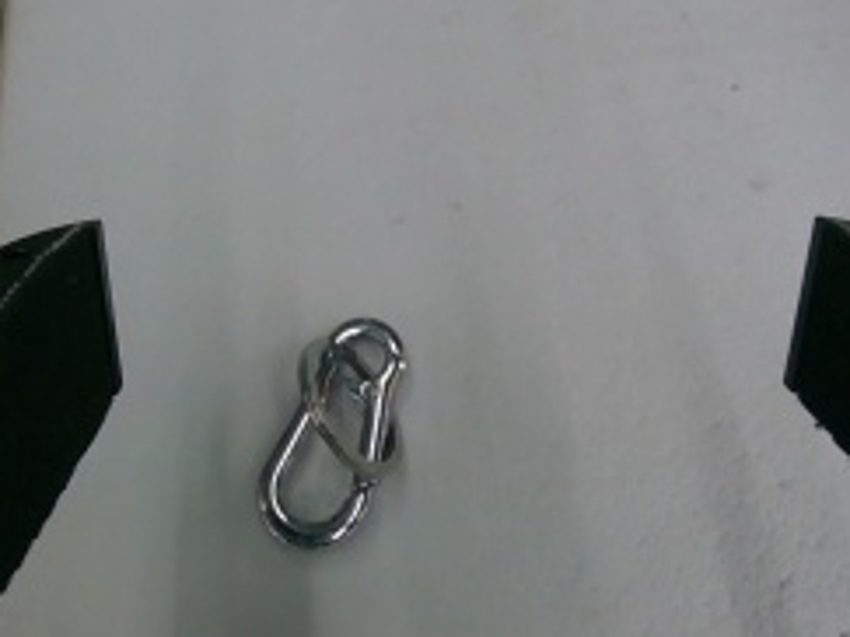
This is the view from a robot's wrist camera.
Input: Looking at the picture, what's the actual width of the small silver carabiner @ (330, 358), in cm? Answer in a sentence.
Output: In reality, the small silver carabiner @ (330, 358) is 2.2 cm wide.
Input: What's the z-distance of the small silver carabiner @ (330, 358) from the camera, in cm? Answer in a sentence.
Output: The small silver carabiner @ (330, 358) appears at a camera distance of 16.6 cm.
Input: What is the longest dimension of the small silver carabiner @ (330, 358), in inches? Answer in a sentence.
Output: In real life, the small silver carabiner @ (330, 358) is about 1.9 in long.
